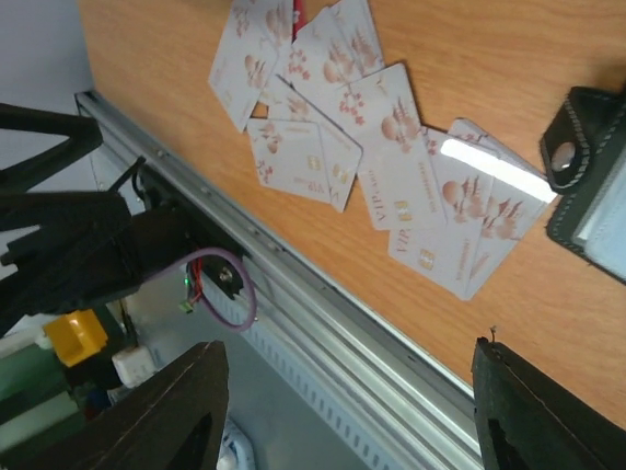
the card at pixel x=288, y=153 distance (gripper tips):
22.0 centimeters.
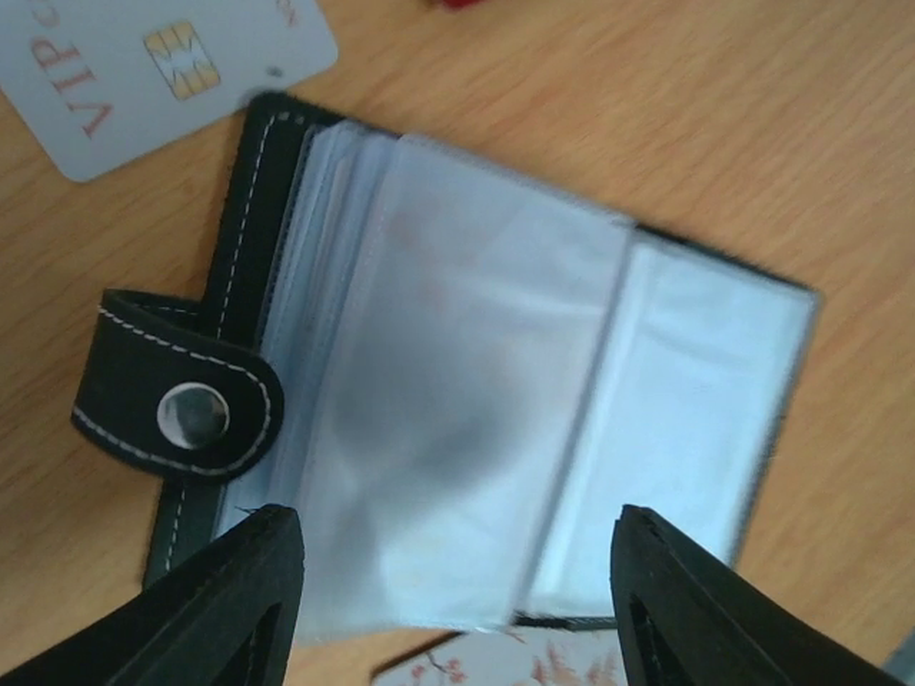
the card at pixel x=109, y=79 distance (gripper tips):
9.8 centimeters.
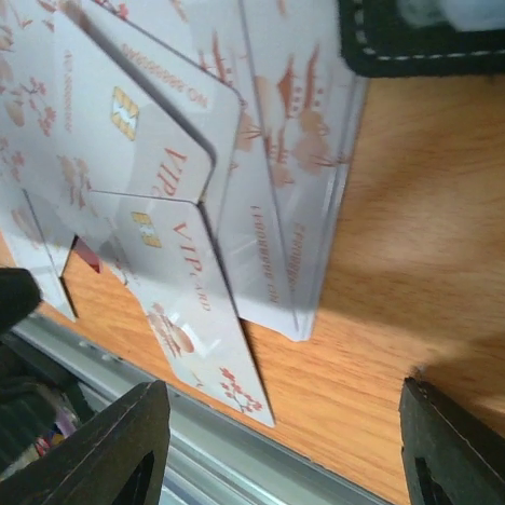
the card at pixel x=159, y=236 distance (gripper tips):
6.3 centimeters.
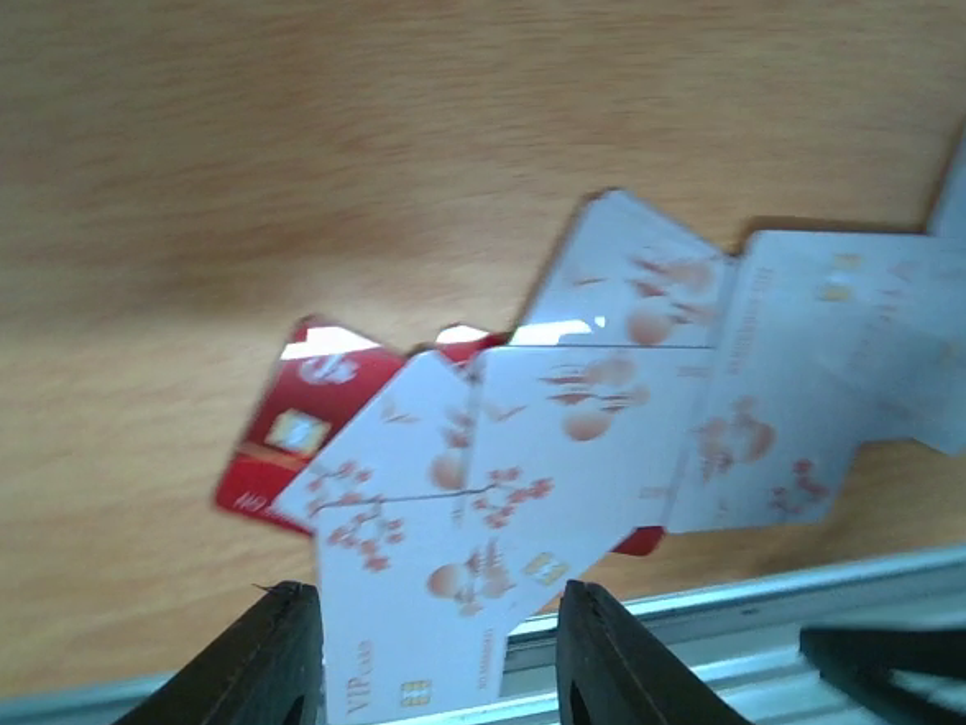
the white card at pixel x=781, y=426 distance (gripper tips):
12.1 centimeters.
